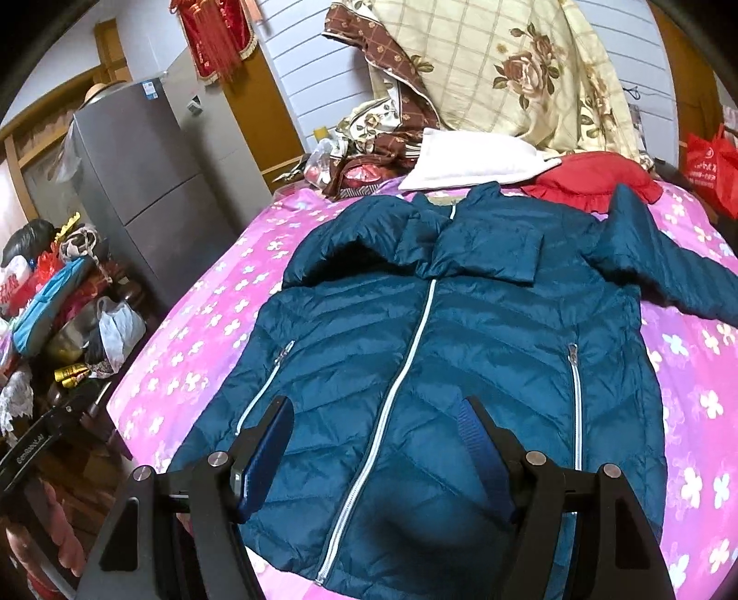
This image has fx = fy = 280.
Distance of the point at (167, 410) from camera < 900mm?
yes

Distance of the point at (361, 558) from camera < 300mm?
yes

Distance of the point at (279, 182) from camera < 700mm?
no

Distance of the point at (248, 218) from camera < 1000mm?
no

Distance of the point at (540, 326) from camera < 170mm?
no

